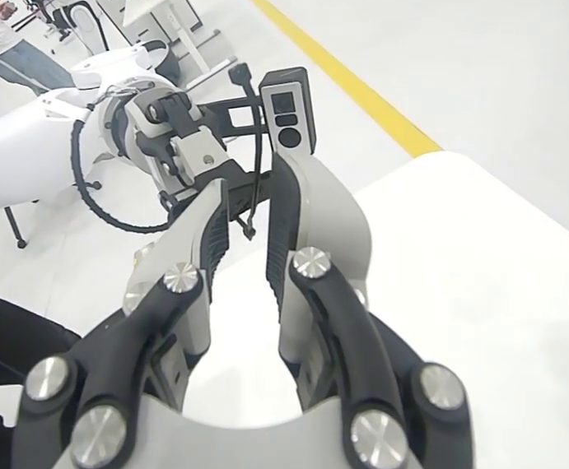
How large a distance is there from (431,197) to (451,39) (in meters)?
1.57

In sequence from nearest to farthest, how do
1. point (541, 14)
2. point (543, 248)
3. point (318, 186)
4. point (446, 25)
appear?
point (318, 186), point (543, 248), point (541, 14), point (446, 25)

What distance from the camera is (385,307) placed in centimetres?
47.4

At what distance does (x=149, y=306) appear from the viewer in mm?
81

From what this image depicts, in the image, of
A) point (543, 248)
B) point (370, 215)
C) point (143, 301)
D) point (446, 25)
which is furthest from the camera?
point (446, 25)

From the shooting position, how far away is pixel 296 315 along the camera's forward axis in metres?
0.09

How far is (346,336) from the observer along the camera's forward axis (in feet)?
0.25

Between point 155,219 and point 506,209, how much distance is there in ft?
5.63

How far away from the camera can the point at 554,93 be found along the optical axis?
1344mm

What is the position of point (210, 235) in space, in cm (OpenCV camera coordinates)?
(-2.2, -0.1, 10.6)

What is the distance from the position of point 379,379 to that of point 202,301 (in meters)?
0.04

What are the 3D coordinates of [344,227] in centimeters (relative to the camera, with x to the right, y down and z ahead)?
(1.4, -0.3, 9.6)

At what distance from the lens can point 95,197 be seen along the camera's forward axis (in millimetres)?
2288

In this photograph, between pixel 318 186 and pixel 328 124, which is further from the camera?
pixel 328 124

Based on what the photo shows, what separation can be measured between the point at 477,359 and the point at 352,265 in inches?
14.89

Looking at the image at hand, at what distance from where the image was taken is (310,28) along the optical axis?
2.31 metres

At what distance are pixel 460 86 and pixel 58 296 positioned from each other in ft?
7.12

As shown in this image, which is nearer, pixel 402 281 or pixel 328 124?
pixel 402 281

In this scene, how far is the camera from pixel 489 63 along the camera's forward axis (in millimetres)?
1530

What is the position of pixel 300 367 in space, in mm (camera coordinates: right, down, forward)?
(3, 30, 93)

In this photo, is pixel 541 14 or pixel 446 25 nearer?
pixel 541 14

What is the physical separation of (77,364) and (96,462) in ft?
0.07

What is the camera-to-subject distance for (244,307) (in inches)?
21.73
